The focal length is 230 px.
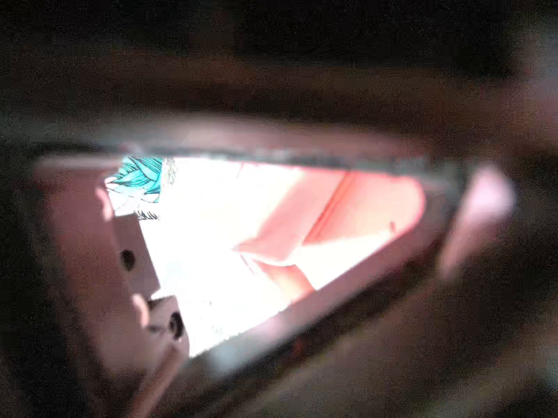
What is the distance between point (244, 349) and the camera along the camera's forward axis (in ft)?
0.159

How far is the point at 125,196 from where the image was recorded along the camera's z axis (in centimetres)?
44.5

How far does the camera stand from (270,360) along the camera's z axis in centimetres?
4.5

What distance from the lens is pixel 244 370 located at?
0.045 m

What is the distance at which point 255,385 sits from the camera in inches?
1.70
